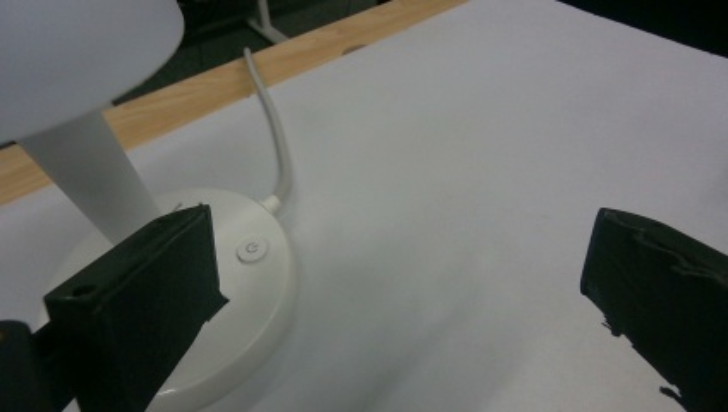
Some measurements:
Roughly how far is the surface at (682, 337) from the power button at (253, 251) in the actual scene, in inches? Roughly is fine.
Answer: Approximately 7 inches.
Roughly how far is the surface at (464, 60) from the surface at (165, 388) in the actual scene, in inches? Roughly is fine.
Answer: Approximately 14 inches.
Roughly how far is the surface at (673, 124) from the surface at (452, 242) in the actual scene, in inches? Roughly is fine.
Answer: Approximately 9 inches.
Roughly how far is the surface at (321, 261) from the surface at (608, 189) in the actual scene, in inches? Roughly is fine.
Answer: Approximately 8 inches.
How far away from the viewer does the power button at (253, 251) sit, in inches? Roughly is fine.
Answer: Close to 7 inches.
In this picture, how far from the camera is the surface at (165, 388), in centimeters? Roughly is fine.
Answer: About 15 centimeters.
